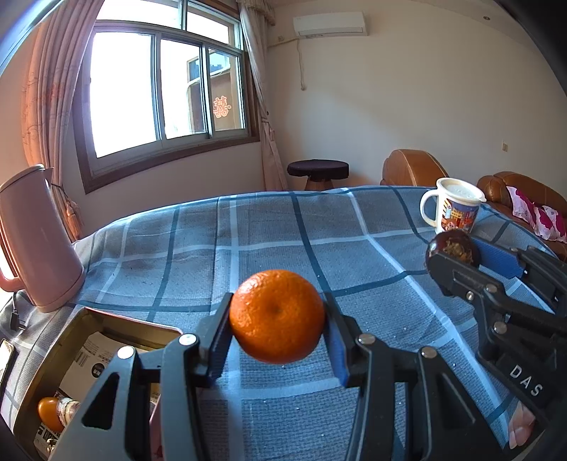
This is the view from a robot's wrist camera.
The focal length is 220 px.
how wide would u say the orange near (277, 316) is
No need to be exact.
Around 4 cm.

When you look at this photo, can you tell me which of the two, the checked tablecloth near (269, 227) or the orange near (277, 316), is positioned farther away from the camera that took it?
The checked tablecloth.

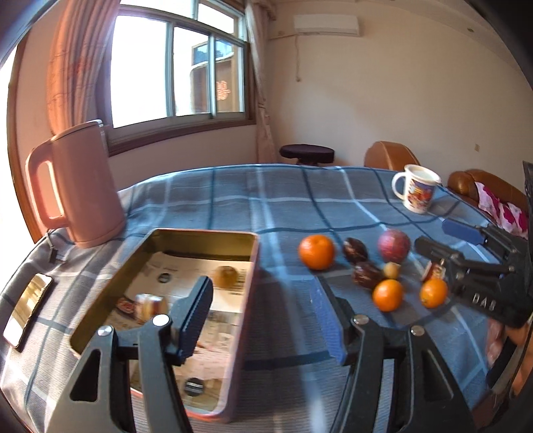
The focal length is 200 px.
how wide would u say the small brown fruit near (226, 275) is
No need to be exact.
Around 3 cm.

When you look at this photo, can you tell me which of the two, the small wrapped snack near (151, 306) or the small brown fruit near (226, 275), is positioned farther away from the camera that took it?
The small brown fruit.

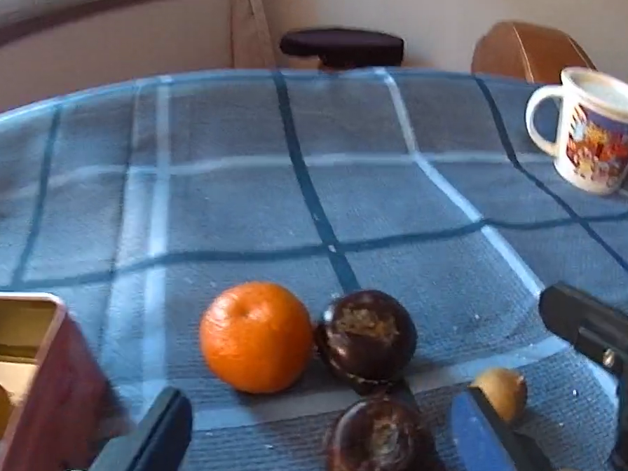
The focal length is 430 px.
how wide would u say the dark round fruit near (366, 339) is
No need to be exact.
Around 4 cm.

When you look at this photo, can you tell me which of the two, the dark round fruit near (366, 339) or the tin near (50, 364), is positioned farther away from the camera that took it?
The dark round fruit.

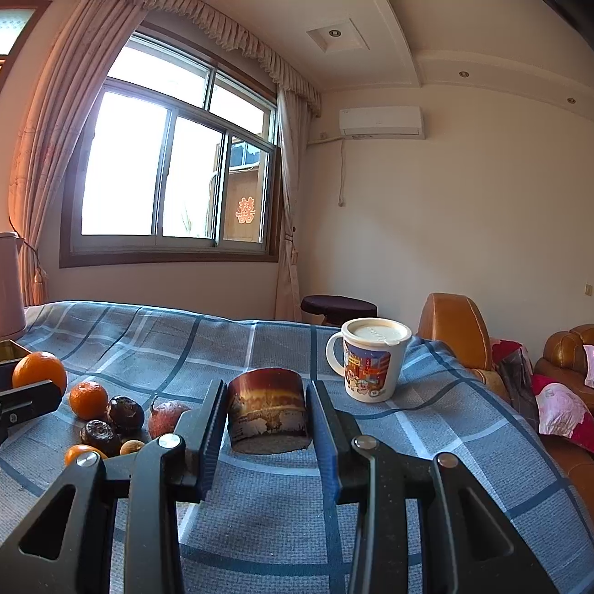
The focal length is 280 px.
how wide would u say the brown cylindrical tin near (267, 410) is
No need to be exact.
Around 3 cm.

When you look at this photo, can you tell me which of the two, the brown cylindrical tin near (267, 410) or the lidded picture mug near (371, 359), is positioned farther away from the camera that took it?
The lidded picture mug.

